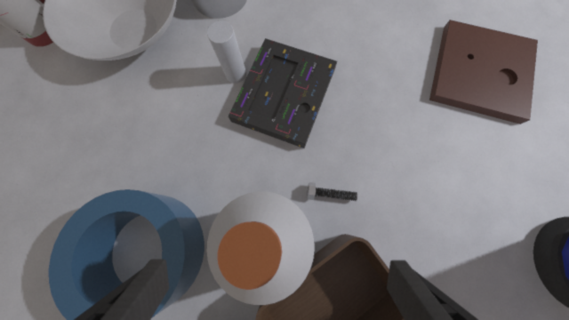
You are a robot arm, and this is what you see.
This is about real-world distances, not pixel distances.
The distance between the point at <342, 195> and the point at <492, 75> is 21.9 cm.
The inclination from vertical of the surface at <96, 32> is 55°.
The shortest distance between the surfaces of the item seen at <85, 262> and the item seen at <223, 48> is 14.8 cm.
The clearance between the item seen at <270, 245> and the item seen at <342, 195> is 1.7 cm.
